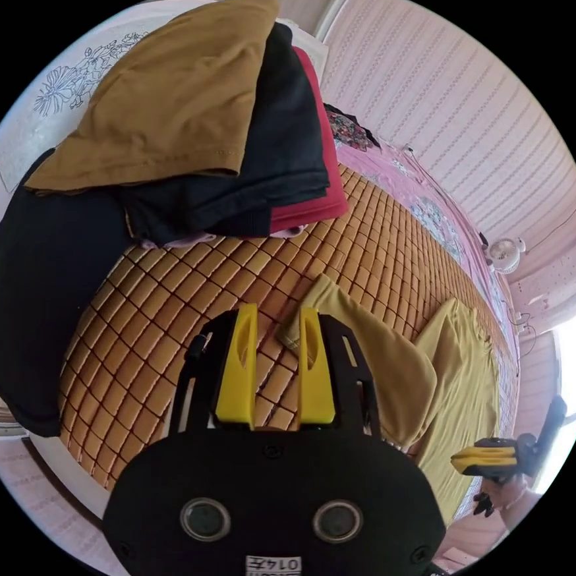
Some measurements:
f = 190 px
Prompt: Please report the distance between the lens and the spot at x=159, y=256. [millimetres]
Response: roughly 210 millimetres

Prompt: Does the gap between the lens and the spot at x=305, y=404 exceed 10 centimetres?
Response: no

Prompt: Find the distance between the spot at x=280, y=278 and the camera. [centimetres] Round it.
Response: roughly 26 centimetres

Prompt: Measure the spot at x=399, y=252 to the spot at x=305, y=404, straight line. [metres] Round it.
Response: roughly 0.43 metres

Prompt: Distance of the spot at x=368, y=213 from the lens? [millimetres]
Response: roughly 419 millimetres

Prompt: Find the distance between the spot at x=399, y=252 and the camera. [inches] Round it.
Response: roughly 15 inches

